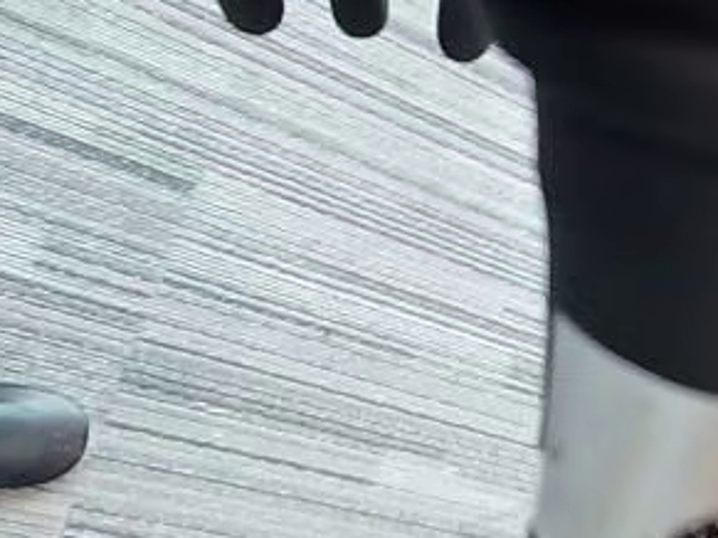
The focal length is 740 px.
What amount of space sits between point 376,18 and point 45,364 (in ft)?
1.460

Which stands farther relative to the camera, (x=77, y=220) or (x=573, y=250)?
(x=77, y=220)

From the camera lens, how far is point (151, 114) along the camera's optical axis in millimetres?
592

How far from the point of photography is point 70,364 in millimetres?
571

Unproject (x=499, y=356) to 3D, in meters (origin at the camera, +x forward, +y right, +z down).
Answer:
(0.671, 0.127, 0.078)

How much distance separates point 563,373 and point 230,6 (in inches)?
5.78

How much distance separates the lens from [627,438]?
6.0 centimetres

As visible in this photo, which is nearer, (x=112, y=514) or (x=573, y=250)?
(x=573, y=250)

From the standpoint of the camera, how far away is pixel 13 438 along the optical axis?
54.2 centimetres

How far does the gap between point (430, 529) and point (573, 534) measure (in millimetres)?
605

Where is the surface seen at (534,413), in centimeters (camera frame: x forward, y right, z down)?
(68.0, 16.0, 13.0)

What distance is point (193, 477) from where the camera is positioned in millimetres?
597

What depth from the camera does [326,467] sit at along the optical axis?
2.044 feet

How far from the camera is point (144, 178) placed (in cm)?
59.0

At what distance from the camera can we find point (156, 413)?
59.0cm

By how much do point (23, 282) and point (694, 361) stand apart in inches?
22.53

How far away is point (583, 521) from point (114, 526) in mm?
568

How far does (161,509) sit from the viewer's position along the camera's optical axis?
0.591 metres

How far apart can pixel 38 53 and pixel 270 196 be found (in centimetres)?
19.7

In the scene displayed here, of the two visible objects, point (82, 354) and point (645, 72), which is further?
point (82, 354)

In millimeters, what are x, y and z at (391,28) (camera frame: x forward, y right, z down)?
(656, 28, -218)
